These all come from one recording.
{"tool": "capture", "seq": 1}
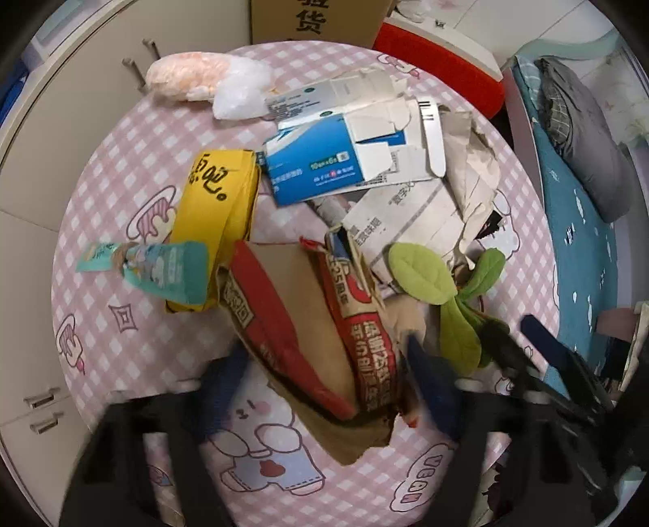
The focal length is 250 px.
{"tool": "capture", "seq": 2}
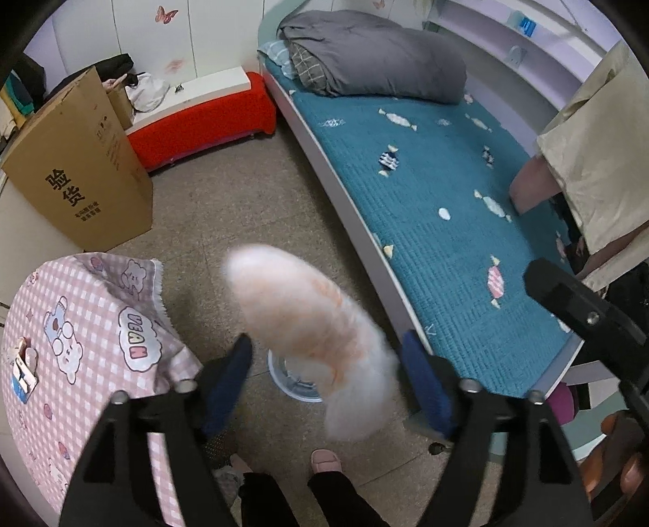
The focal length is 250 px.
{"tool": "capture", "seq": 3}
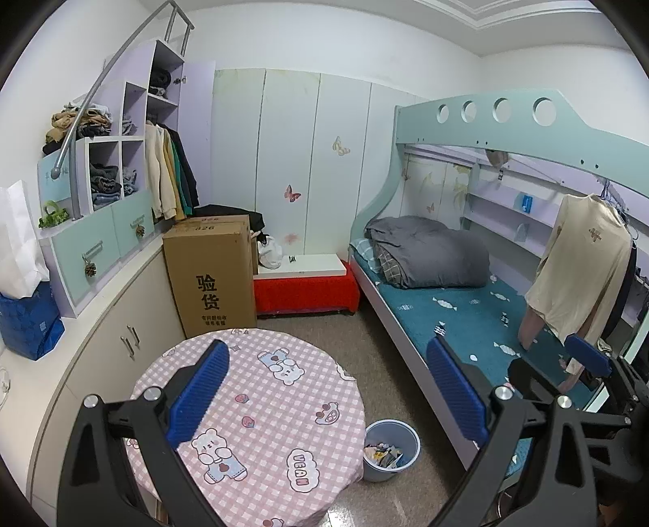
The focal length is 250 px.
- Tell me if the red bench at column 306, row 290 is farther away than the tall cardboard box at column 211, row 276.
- yes
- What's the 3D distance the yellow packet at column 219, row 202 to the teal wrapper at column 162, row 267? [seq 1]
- 45 millimetres
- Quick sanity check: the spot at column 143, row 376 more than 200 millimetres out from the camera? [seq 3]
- yes
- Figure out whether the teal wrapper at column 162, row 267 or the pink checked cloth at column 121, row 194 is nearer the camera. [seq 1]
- the teal wrapper
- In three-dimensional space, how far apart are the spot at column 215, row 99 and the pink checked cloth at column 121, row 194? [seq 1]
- 109 millimetres
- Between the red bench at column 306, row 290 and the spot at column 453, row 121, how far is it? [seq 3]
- 1445 millimetres
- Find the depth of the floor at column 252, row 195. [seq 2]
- 1146 millimetres
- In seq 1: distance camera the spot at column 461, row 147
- 133 millimetres
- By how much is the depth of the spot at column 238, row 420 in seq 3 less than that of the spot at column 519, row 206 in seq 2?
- 263 millimetres
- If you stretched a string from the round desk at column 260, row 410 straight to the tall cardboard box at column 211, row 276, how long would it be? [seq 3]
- 900 millimetres
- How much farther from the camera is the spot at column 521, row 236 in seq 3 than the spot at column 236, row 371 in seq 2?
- 1357 millimetres
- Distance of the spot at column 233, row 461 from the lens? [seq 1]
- 140 millimetres
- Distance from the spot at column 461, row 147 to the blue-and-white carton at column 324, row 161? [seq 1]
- 91 millimetres
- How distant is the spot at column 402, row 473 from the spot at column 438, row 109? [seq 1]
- 293 millimetres
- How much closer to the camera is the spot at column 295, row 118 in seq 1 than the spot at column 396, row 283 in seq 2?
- 429 millimetres
